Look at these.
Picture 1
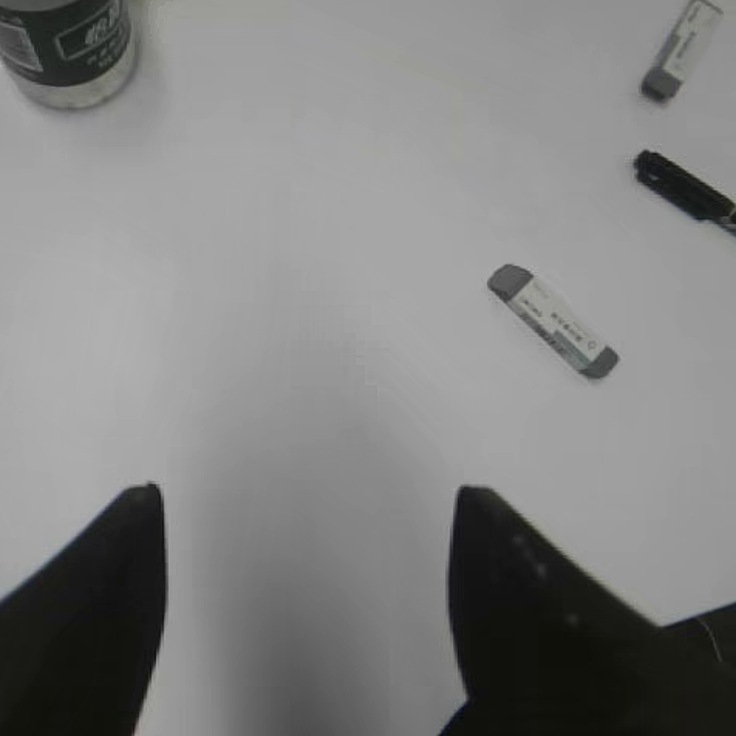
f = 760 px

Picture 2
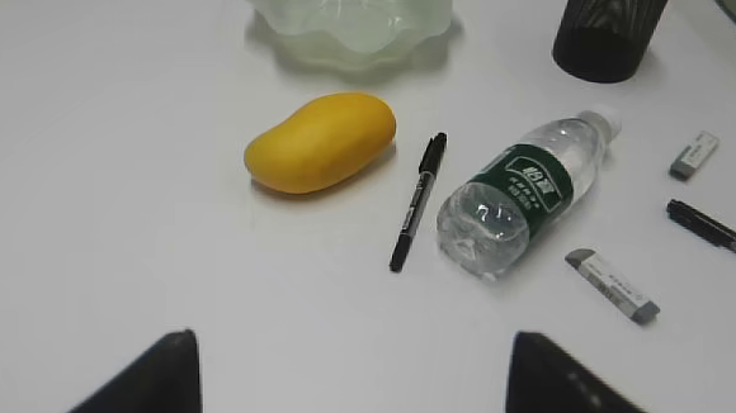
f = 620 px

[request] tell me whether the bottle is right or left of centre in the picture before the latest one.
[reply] left
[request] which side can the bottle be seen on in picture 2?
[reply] right
